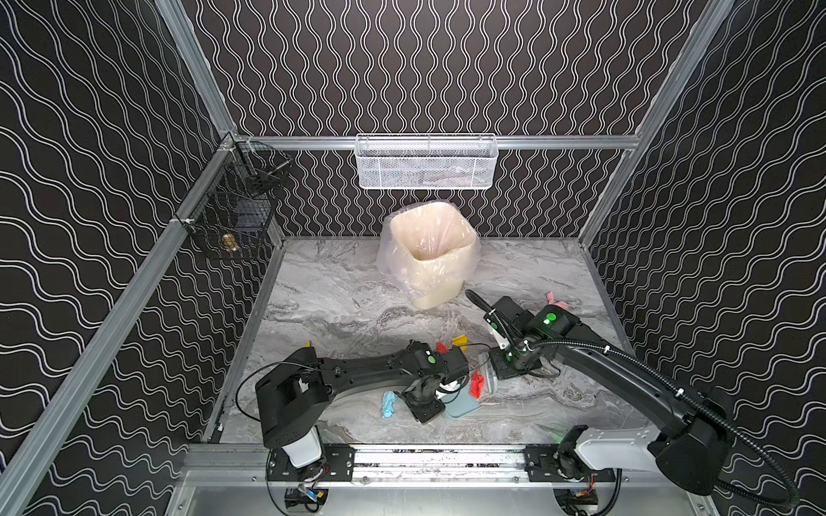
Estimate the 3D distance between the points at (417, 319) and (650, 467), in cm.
64.4
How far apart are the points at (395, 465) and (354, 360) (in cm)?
42.0
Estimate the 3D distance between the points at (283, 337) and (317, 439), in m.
0.438
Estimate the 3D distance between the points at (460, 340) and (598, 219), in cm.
68.6
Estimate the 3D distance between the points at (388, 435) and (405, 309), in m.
0.373
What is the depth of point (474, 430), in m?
0.809
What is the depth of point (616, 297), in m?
1.083
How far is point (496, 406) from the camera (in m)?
0.850
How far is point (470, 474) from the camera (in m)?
0.750
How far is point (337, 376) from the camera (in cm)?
47.1
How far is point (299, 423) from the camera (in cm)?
43.3
